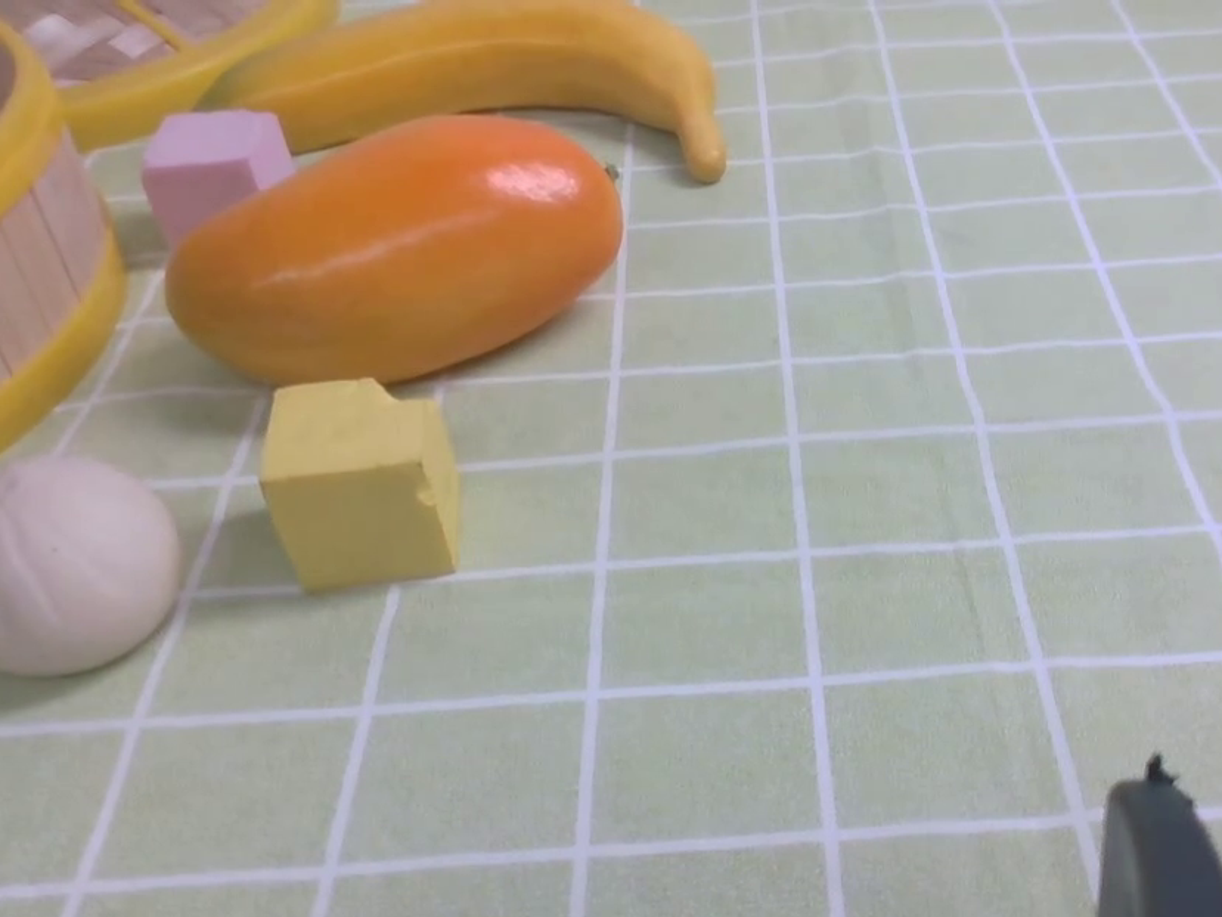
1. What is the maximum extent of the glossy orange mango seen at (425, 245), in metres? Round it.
It's about 0.12 m long.
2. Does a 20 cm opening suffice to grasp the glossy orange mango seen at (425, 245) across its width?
yep
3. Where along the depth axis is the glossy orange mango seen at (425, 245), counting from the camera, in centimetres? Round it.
I'd say 35 cm.
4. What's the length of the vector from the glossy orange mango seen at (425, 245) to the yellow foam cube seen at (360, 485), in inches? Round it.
About 3 in, straight-line.
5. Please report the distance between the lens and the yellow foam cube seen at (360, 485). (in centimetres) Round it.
Roughly 30 cm from the viewpoint.
